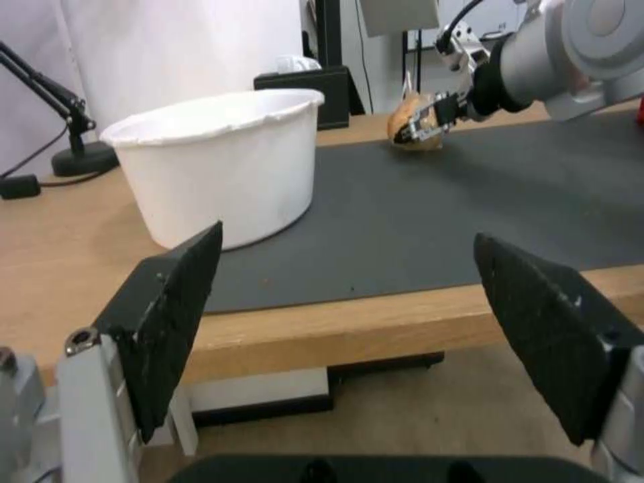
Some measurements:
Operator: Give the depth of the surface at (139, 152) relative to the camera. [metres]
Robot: 0.274 metres, roughly.
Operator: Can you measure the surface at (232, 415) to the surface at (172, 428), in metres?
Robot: ~0.197 metres
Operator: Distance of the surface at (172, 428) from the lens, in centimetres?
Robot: It's 108.0 centimetres away.
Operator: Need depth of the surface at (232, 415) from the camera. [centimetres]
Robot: The camera is 115.5 centimetres from the surface at (232, 415).
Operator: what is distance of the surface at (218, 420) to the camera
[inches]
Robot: The camera is 45.5 inches from the surface at (218, 420).
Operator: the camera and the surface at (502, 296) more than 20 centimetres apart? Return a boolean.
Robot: false
